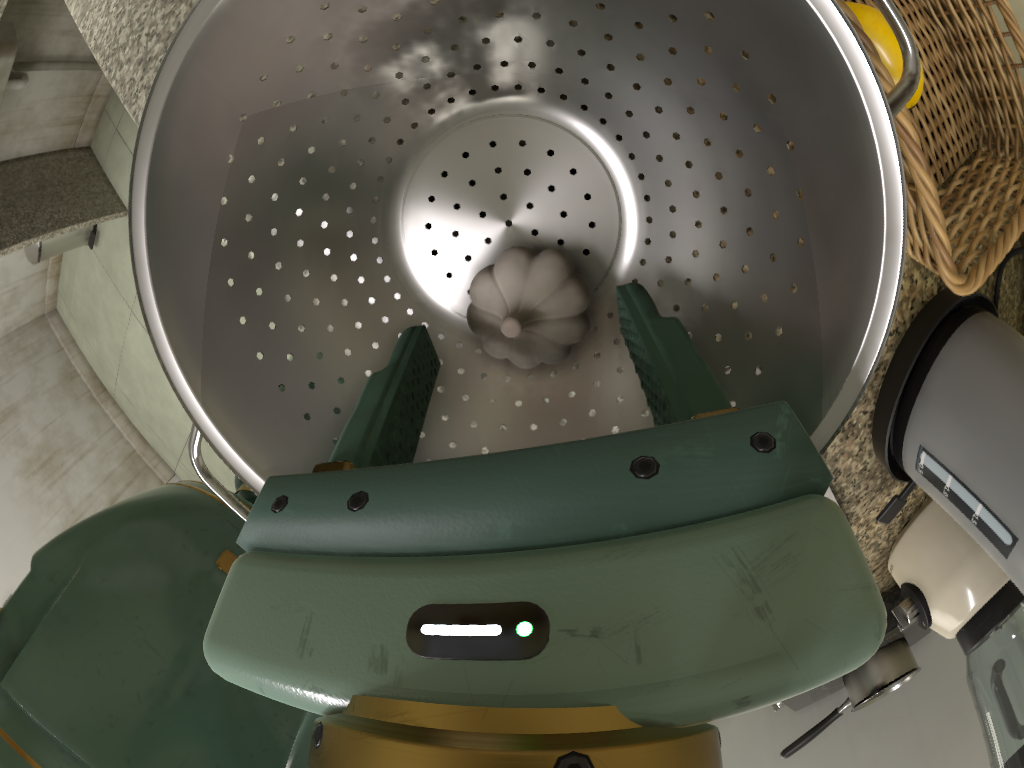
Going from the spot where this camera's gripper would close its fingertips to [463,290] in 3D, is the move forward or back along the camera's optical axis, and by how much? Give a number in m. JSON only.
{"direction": "forward", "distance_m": 0.041}

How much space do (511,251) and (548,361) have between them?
0.163 feet

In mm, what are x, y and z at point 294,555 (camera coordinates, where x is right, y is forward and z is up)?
(-40, 60, -31)

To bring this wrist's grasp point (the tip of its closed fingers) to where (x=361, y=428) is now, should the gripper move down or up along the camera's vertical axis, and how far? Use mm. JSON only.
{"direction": "down", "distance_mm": 35}

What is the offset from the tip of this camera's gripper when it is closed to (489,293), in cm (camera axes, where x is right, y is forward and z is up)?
(-1.3, 0.6, 1.4)

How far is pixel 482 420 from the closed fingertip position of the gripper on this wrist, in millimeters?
57

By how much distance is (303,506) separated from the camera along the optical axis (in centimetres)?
6.8

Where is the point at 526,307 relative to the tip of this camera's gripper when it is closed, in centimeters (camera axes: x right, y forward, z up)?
(0.1, -0.1, 0.7)

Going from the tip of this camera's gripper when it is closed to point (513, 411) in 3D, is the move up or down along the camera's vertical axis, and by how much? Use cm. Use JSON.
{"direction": "down", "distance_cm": 3.6}

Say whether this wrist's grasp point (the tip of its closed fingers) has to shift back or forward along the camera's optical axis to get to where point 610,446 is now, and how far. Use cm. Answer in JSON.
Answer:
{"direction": "back", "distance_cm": 8.7}

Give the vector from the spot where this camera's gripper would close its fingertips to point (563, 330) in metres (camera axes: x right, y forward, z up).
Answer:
(0.017, 0.007, -0.001)

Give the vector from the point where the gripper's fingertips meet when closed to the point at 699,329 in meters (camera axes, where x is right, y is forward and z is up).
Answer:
(0.075, 0.002, 0.001)

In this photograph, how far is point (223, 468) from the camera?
5.103 ft

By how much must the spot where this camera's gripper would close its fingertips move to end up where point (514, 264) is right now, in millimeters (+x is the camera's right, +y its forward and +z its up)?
(-3, 4, 26)

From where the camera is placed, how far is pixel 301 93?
0.356 feet

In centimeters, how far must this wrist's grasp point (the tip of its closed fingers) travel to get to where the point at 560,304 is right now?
1.8

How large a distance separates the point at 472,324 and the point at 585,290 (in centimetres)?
5.0

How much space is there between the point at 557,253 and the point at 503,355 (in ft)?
0.16

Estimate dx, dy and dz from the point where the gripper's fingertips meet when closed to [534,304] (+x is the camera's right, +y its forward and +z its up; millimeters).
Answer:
(4, 0, 9)

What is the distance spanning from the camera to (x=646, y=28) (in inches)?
3.68
